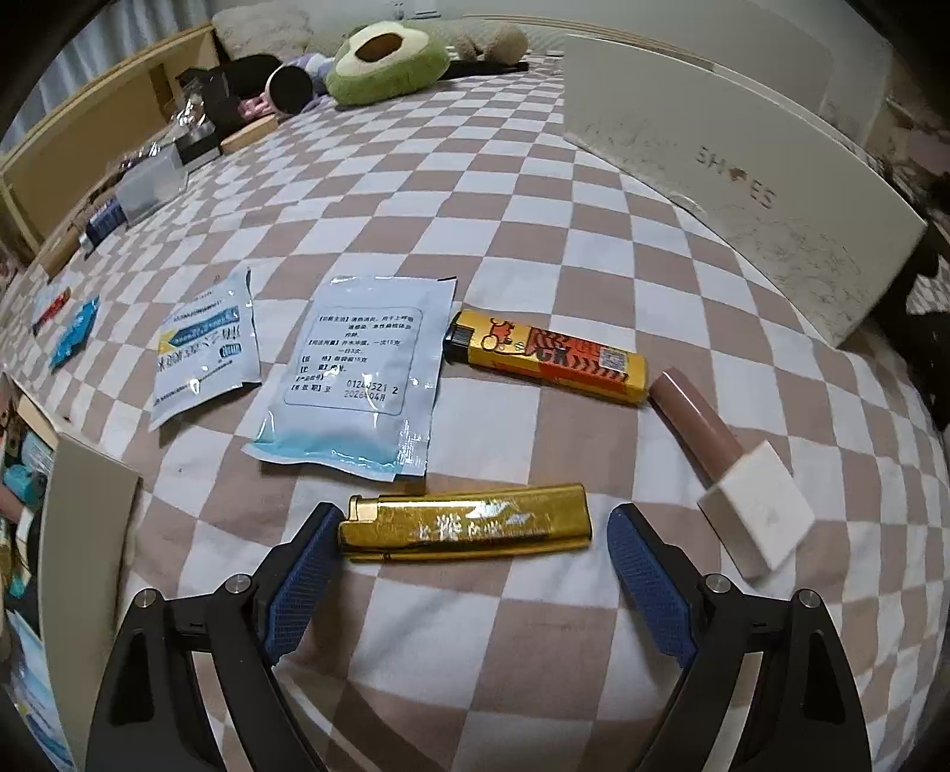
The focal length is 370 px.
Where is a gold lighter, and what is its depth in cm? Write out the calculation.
Position in the image: (463, 528)
Edge pixels: (463, 492), (467, 560)
Size in the image = sqrt((467 - 463)^2 + (560 - 492)^2) = 68 px
True size: about 2.1 cm
Distance from the camera = focal length * true size / size in the image = 370 * 2.1 / 68 = 11.4 cm
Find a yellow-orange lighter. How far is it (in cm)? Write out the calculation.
Position in the image: (546, 356)
Edge pixels: (449, 332), (647, 381)
Size in the image = sqrt((647 - 449)^2 + (381 - 332)^2) = 204 px
True size: about 7.8 cm
Distance from the camera = focal length * true size / size in the image = 370 * 7.8 / 204 = 14.1 cm
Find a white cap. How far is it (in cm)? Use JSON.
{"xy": [760, 507], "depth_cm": 9.4}
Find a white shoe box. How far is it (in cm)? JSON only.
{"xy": [742, 172], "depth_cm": 15.2}
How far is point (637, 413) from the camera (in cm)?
13.2
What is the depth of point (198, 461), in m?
0.122
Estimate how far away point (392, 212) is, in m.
0.202
